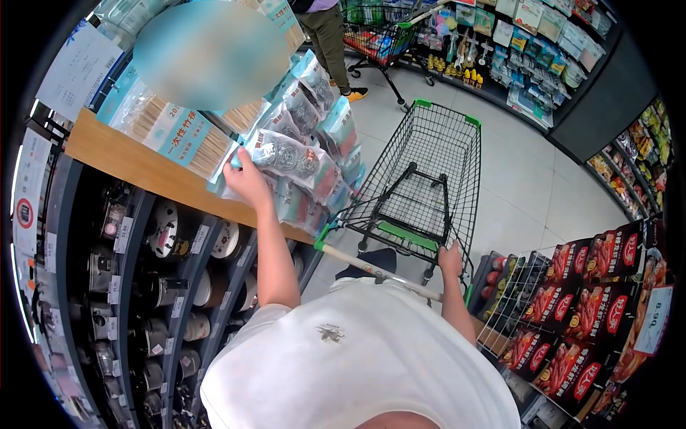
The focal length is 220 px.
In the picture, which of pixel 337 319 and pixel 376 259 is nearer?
pixel 337 319

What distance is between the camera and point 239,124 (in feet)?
1.208

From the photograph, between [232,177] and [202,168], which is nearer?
[202,168]

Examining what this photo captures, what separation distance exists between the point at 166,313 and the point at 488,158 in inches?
87.80

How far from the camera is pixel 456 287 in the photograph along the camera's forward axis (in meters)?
0.539

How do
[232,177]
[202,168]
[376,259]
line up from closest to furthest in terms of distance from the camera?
[202,168]
[232,177]
[376,259]

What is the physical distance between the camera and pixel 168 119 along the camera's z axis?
230 mm

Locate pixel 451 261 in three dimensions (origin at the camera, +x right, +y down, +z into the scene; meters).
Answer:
(0.320, 0.130, 0.604)

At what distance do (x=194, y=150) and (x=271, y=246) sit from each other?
23.9 cm

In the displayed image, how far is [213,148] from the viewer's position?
0.349 metres

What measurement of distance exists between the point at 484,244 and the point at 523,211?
47.3 centimetres

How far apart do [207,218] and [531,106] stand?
2554 mm

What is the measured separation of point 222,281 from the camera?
0.793 m

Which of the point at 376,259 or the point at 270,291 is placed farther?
the point at 376,259

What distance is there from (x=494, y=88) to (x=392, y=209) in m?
1.657

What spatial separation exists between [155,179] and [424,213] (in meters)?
1.178

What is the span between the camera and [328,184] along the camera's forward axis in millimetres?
849

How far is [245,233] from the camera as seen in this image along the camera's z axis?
2.615ft

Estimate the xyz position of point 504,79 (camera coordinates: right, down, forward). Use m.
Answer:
(1.416, -1.229, 1.270)

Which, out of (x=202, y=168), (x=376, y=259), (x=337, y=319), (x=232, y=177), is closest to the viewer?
(x=337, y=319)

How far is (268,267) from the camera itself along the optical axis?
420 mm

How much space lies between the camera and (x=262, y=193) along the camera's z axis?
0.412 m

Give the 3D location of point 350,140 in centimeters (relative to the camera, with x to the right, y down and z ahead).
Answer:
(2.2, -30.9, 84.5)
